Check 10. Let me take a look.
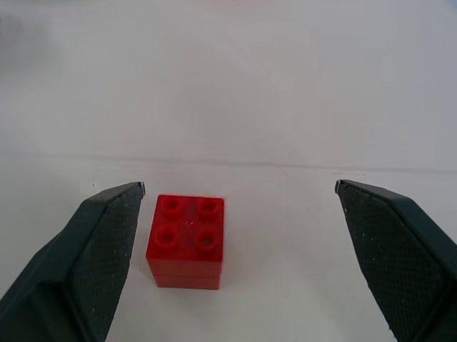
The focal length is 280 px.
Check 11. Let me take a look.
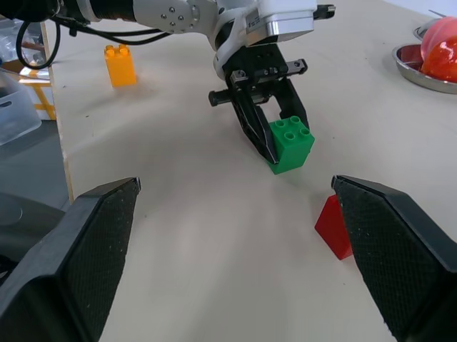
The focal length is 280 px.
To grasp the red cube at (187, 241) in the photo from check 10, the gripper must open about 3.2 cm.
